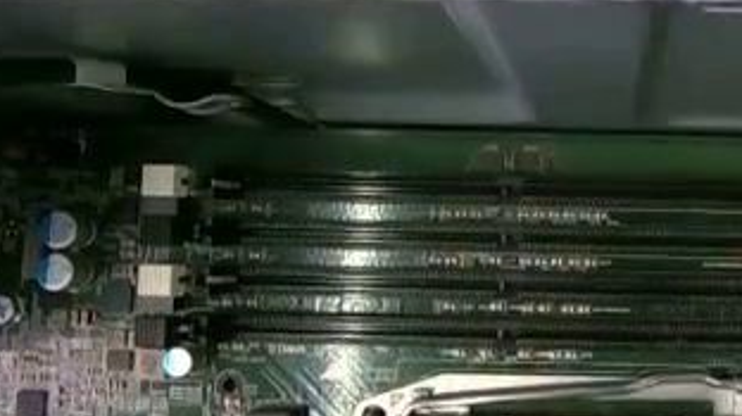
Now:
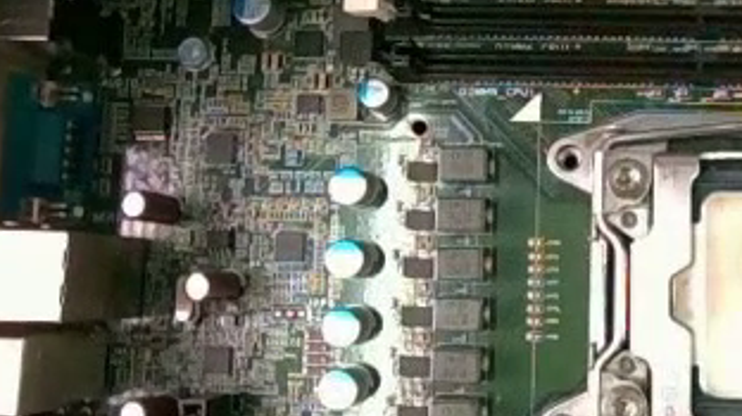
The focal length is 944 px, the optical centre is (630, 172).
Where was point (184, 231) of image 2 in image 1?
out of view
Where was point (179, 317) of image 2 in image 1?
out of view
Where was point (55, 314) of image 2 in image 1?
out of view
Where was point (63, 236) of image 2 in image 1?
out of view
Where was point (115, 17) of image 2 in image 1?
out of view
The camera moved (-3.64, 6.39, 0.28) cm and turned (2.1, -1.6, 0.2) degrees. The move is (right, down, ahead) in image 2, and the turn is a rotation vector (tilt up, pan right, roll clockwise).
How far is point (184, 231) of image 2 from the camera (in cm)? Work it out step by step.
Same point in image 1: out of view, so can't triangulate
Depth ~ 19.9 cm
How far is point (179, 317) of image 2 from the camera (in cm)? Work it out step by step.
Same point in image 1: out of view, so can't triangulate
Depth ~ 19.4 cm
